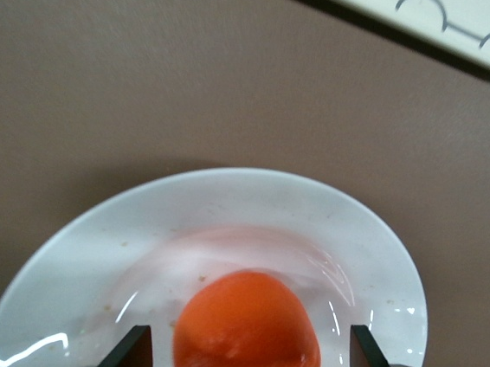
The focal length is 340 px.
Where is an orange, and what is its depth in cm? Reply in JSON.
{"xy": [248, 340], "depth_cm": 14.6}
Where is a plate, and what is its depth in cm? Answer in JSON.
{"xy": [253, 202], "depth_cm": 16.4}
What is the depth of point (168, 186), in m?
0.147
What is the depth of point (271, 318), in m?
0.154
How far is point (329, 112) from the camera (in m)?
0.186
